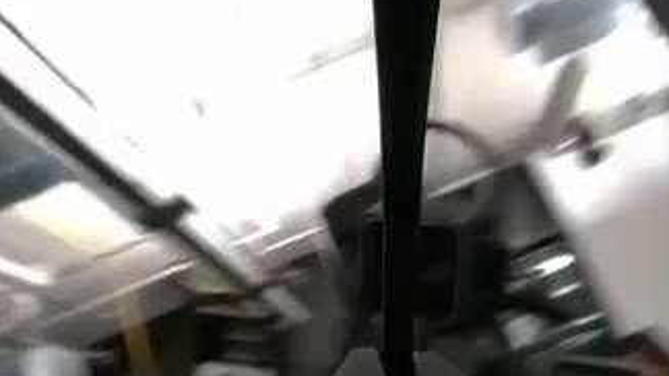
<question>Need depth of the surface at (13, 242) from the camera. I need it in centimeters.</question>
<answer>~347.5 cm</answer>
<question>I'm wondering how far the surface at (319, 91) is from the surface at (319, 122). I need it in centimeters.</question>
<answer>~22.8 cm</answer>
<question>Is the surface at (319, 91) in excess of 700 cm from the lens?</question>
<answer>Nope</answer>
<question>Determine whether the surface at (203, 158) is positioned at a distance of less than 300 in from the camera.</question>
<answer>Yep</answer>
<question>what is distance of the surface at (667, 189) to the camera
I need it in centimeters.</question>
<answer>~434.4 cm</answer>
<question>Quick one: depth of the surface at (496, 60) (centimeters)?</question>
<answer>~378.8 cm</answer>
